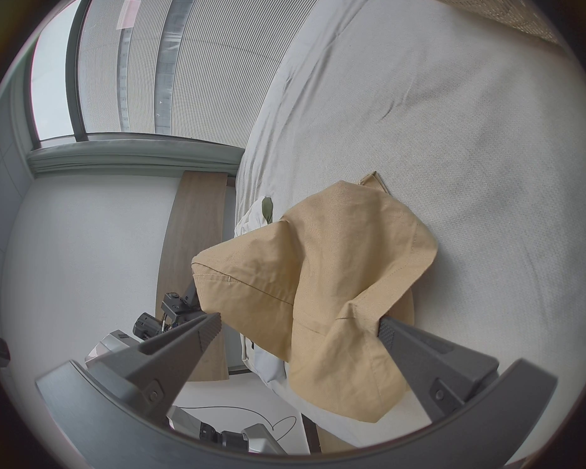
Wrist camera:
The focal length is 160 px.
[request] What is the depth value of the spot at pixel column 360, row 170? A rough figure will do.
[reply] 0.20 m.
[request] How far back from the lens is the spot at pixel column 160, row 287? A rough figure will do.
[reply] 0.77 m.
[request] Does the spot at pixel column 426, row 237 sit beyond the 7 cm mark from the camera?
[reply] Yep.
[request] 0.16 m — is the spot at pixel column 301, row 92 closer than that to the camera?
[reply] Nope.
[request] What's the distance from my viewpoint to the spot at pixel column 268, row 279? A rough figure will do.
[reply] 0.17 m.
